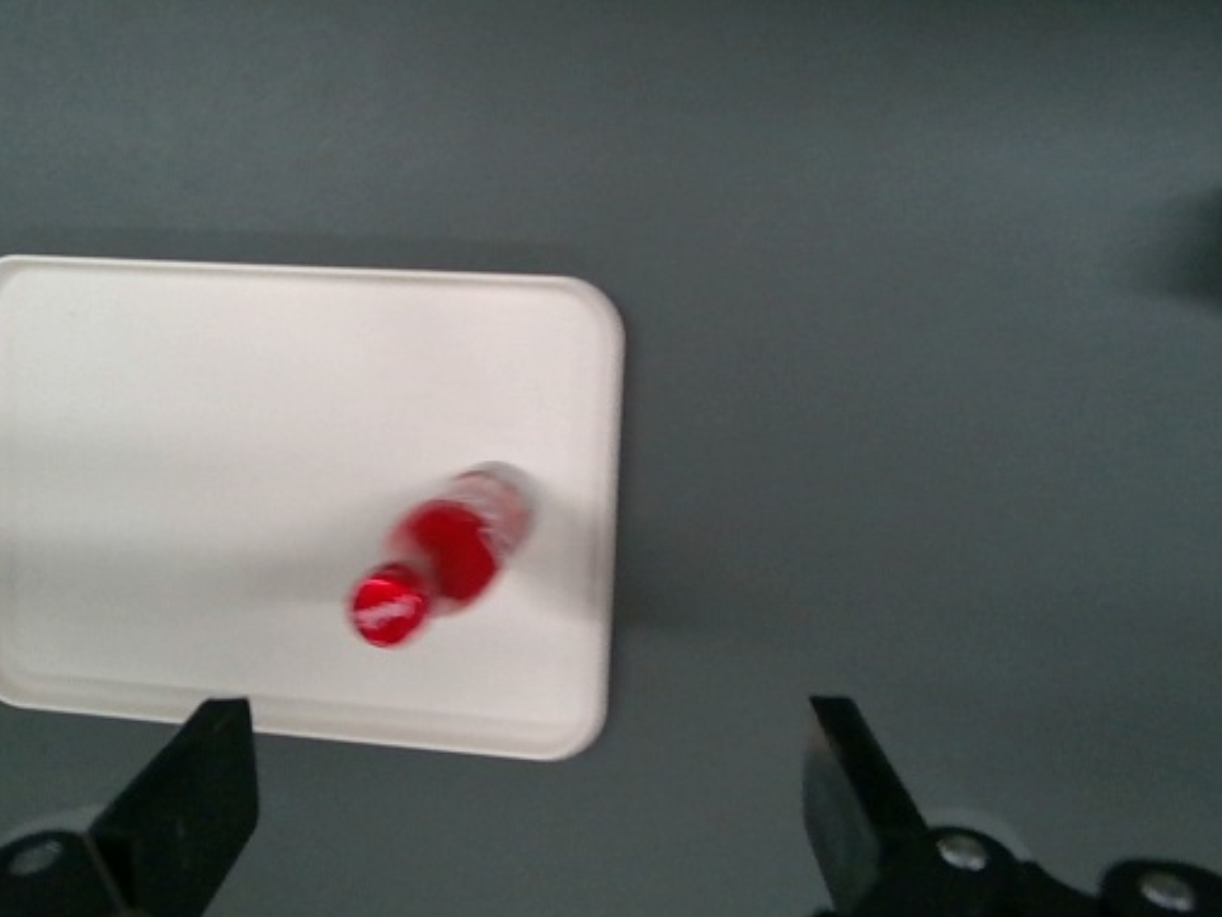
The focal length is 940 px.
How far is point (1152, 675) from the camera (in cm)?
48.8
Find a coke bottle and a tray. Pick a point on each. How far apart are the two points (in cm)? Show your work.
Coke bottle: at (444, 554), depth ≈ 37.3 cm
Tray: at (156, 442), depth ≈ 52.6 cm
Gap across the image ≈ 18.9 cm
Depth gap = 52.6 - 37.3 = 15.3 cm
Total distance = sqrt(gap across the image^2 + depth gap^2) = sqrt(18.9^2 + 15.3^2) = 24.3 cm
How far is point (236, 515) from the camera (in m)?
0.526
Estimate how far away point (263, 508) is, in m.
0.524
